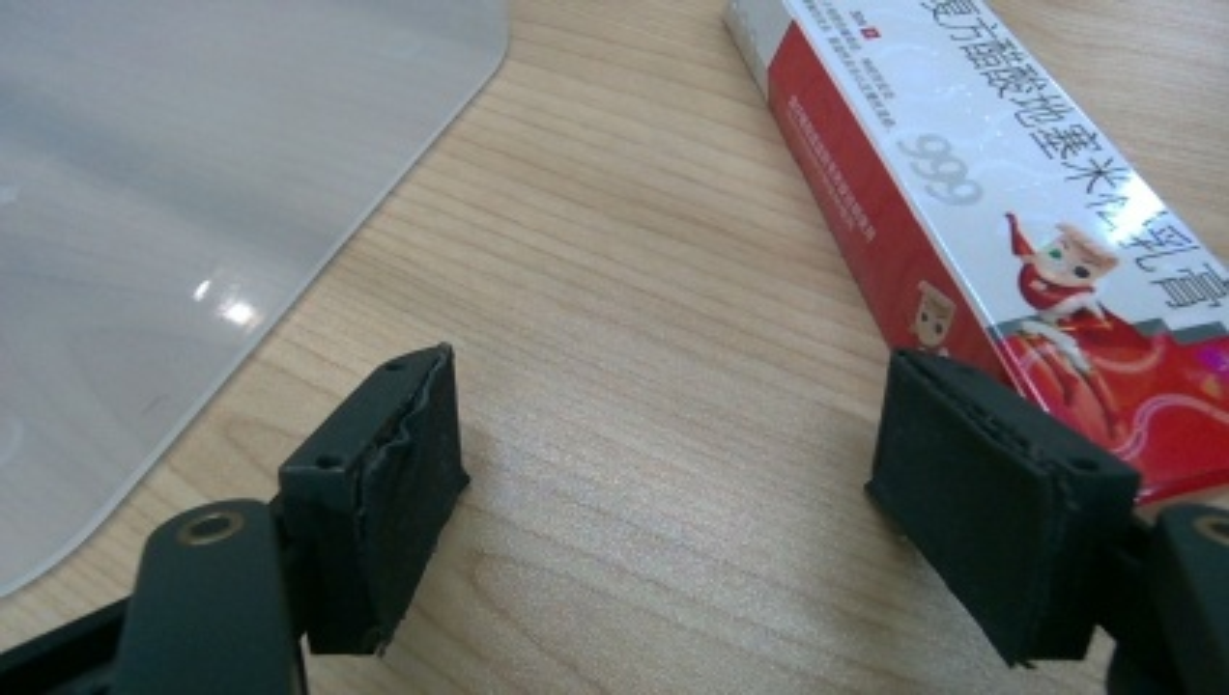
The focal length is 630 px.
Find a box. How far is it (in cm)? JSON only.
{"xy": [1030, 267], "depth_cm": 9.6}
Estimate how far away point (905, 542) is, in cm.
9.9
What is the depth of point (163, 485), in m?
0.105
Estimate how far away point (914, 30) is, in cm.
12.6
